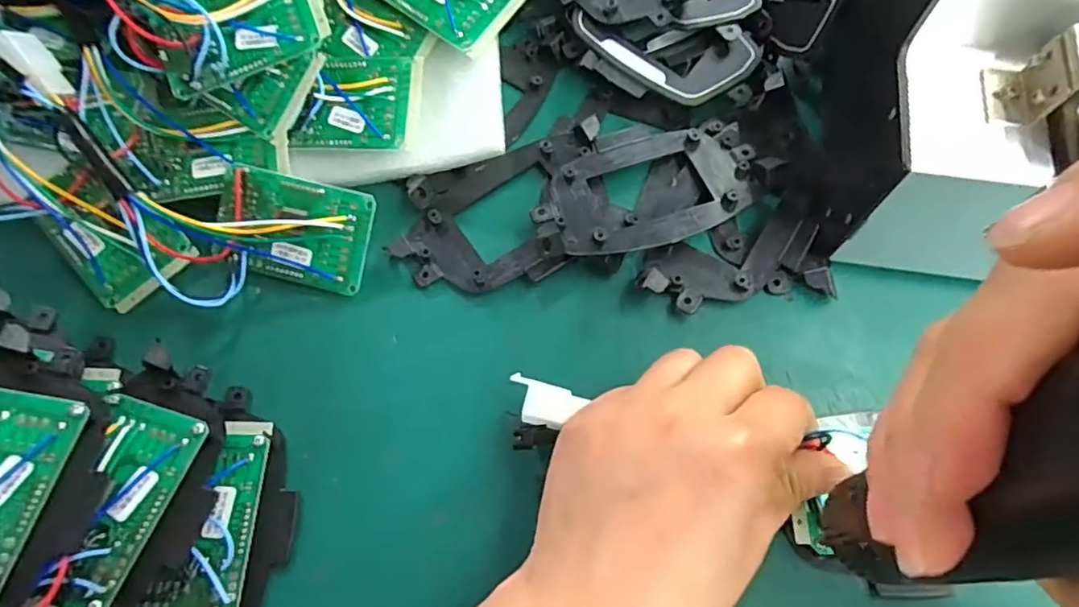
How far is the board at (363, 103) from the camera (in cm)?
30.5
